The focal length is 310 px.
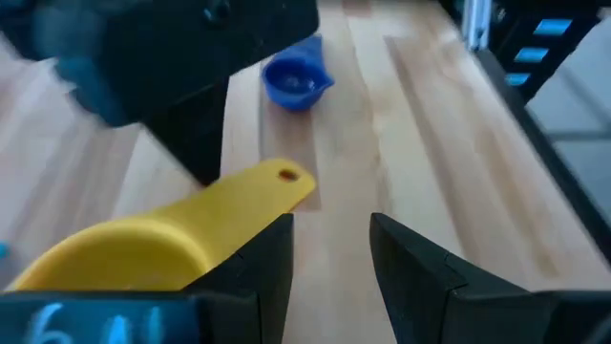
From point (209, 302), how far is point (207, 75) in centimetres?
4.6

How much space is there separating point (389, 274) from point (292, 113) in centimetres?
19.3

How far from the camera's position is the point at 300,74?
10.50 inches

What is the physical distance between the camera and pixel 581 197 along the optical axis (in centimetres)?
23.0

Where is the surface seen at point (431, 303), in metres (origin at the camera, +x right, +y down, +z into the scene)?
(0.026, 0.027, 0.065)

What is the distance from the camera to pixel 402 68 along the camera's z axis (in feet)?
1.02

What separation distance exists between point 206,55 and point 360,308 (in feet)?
0.51

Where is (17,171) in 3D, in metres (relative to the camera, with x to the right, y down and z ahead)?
(-0.195, -0.002, 0.206)

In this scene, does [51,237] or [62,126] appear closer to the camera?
[51,237]

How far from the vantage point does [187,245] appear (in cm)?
11.9

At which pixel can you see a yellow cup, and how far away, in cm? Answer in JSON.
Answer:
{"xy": [144, 243], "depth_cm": 12.2}

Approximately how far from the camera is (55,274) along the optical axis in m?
0.11

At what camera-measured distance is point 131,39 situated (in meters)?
0.05

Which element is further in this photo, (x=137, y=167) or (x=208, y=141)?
(x=137, y=167)

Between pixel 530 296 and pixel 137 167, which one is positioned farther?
pixel 137 167

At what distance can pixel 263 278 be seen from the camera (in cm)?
6.3

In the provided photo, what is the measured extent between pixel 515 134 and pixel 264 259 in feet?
0.91

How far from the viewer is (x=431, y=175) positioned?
23.2 cm
